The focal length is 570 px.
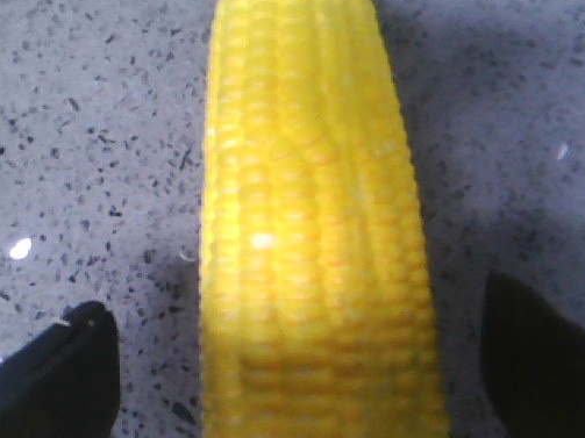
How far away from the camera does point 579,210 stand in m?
0.157

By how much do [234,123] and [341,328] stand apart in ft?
0.141

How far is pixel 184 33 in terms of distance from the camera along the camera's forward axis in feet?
0.495

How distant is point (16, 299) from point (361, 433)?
0.093 meters

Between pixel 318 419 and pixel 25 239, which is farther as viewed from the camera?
pixel 25 239

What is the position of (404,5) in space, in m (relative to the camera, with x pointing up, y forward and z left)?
(0.060, 0.157, -0.031)

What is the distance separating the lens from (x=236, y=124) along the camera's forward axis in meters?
0.109

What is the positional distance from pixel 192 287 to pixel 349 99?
2.60 inches

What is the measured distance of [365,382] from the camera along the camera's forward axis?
101mm

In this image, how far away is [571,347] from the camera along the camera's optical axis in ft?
0.295

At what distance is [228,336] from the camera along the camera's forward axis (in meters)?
0.103

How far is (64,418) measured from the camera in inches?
3.74

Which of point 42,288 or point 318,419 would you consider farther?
point 42,288

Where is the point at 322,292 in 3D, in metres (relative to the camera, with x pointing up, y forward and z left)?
(-0.013, 0.105, -0.005)

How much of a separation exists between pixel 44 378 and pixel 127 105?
0.082 metres

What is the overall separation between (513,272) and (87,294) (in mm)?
110

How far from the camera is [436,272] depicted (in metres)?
0.151

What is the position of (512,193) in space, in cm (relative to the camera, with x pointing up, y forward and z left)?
(0.7, 15.6, -6.0)

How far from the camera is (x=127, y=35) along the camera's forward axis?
15.1cm

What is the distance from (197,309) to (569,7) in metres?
0.132

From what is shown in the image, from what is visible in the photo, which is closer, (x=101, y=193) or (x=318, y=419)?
(x=318, y=419)
